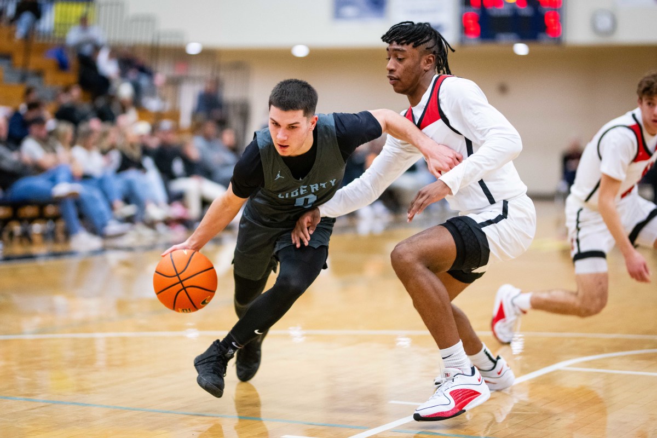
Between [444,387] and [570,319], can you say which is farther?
[570,319]

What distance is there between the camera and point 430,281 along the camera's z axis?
12.6 feet

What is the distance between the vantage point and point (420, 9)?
20.5 meters

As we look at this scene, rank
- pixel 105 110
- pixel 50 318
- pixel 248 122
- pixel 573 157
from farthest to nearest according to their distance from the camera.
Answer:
pixel 248 122
pixel 573 157
pixel 105 110
pixel 50 318

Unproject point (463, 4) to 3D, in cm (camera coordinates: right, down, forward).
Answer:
(311, -495, 1925)

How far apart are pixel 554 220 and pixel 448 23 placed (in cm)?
575

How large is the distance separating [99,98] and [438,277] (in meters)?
12.6

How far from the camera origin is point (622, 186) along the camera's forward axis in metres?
5.49

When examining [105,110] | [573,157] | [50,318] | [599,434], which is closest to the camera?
[599,434]

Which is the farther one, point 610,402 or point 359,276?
point 359,276

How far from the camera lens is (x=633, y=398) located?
4.26 metres

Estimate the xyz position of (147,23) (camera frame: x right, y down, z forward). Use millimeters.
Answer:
(-4728, -5085, 21766)

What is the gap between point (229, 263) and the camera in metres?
9.91

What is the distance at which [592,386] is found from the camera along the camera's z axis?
14.9 feet

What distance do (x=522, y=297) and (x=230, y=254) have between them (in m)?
5.79

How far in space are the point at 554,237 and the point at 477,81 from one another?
10.9 meters

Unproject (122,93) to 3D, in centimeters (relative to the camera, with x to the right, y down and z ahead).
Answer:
(-403, -246, 1634)

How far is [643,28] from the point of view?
2045cm

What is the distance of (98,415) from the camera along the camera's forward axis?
392 centimetres

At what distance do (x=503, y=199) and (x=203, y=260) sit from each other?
1.59m

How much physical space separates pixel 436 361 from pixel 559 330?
154cm

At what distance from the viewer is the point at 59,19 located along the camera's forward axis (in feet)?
62.6

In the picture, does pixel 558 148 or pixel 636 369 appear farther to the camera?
pixel 558 148
